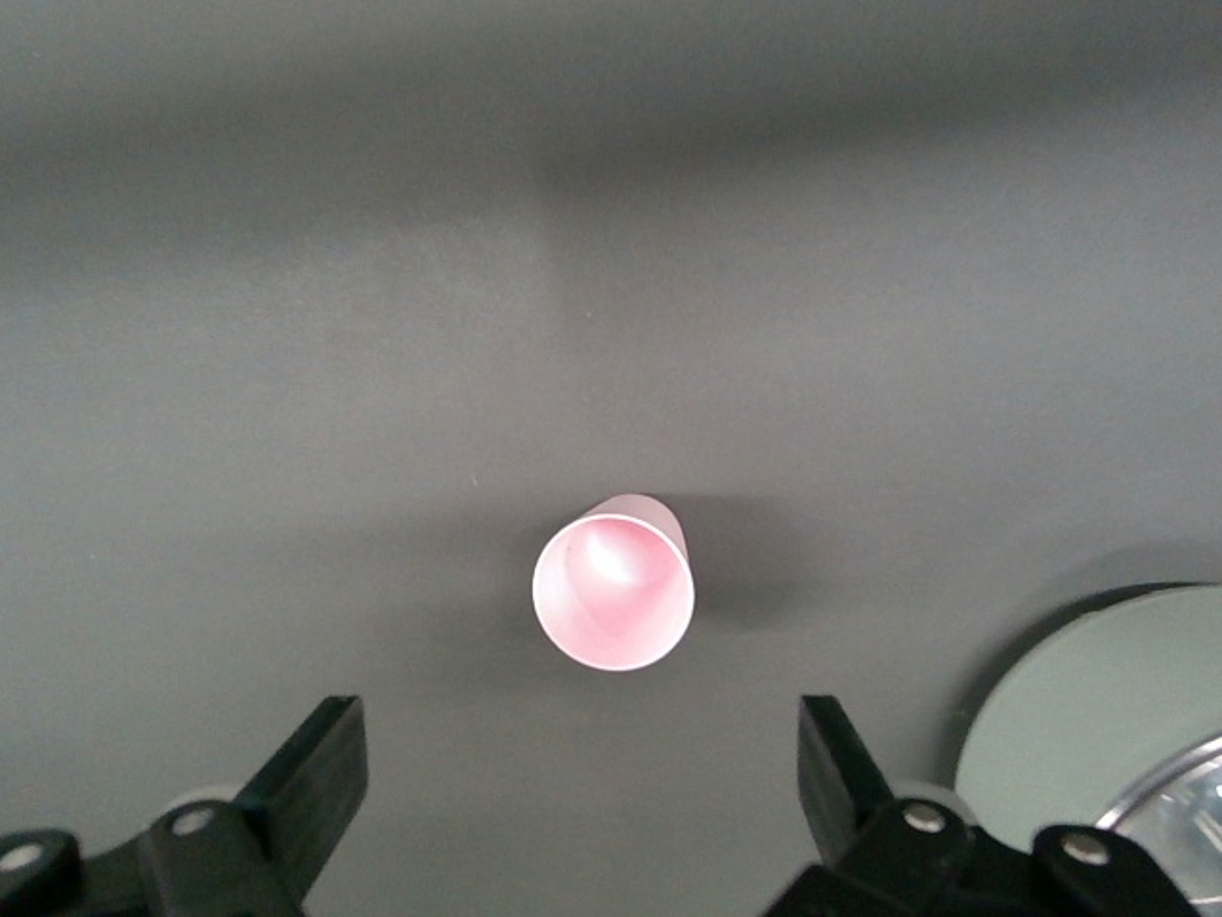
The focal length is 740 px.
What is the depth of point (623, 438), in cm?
40.9
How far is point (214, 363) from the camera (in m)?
0.437
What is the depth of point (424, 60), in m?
0.390
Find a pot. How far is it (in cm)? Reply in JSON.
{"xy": [1110, 734], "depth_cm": 30.3}
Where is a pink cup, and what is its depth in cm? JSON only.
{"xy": [615, 587], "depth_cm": 38.2}
